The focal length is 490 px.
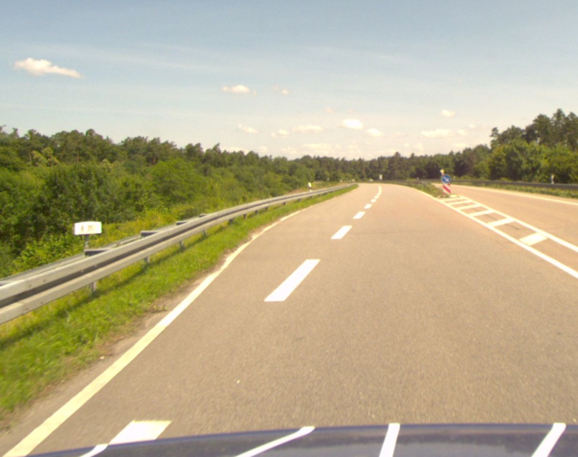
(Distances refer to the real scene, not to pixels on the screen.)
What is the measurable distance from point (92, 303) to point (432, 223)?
11.5m

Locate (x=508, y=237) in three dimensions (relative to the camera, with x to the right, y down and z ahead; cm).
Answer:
(562, 28, 1164)

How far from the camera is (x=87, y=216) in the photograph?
136 ft

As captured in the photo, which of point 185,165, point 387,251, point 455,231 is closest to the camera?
point 387,251

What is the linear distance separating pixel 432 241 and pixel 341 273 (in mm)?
4345

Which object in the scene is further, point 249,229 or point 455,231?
point 249,229

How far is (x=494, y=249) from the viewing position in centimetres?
1006

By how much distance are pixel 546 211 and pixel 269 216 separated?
11.1 metres

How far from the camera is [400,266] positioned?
8.82 m

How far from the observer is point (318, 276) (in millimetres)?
8561

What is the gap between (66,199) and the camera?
40732 millimetres

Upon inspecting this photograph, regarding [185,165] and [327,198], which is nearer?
[327,198]

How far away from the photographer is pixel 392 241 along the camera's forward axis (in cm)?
1238

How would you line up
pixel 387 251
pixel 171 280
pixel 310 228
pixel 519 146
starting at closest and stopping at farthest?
1. pixel 171 280
2. pixel 387 251
3. pixel 310 228
4. pixel 519 146

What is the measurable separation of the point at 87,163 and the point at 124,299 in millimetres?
39380

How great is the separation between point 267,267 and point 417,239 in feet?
14.8

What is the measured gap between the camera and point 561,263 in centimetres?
815

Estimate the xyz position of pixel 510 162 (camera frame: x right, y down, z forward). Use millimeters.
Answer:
(25713, -7473, 52096)

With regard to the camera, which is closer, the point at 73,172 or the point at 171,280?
the point at 171,280

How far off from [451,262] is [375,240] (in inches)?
139

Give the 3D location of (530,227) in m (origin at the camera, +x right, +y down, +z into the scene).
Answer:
(7.16, 0.04, 13.33)

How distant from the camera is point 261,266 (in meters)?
9.82

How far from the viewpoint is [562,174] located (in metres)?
38.7
